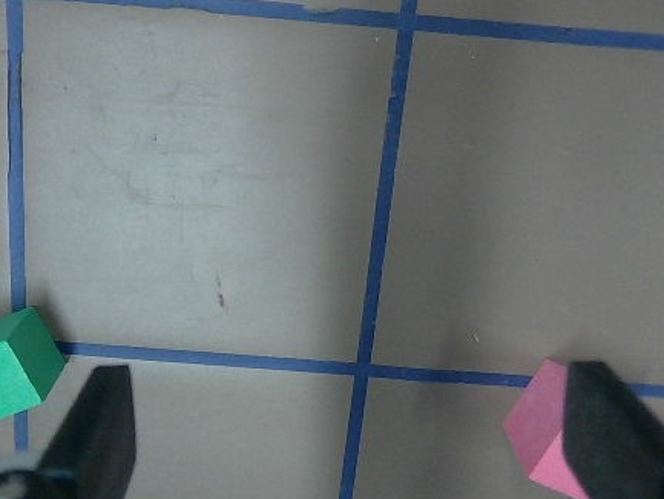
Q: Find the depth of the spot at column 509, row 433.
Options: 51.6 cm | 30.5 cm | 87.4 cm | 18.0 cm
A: 51.6 cm
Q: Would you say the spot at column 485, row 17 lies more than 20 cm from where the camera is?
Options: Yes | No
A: Yes
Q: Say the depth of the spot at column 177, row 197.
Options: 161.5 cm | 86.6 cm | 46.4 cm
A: 46.4 cm
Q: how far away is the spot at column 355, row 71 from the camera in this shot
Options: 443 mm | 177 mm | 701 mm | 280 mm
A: 443 mm
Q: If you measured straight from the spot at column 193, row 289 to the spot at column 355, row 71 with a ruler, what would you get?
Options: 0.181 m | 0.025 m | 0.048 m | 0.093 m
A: 0.181 m
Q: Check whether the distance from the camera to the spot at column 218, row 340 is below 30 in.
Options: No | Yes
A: Yes
